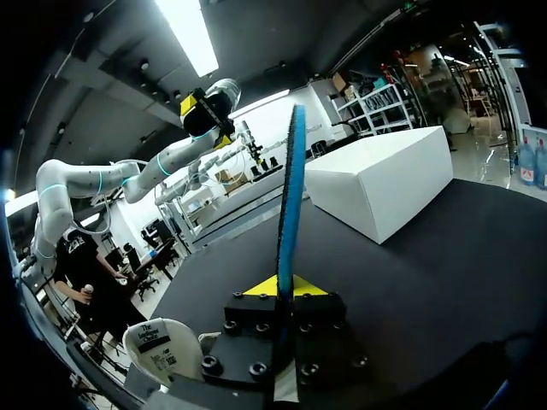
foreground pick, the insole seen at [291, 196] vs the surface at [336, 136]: the insole seen at [291, 196]
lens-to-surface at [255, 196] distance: 1.43 metres
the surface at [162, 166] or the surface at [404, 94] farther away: the surface at [404, 94]
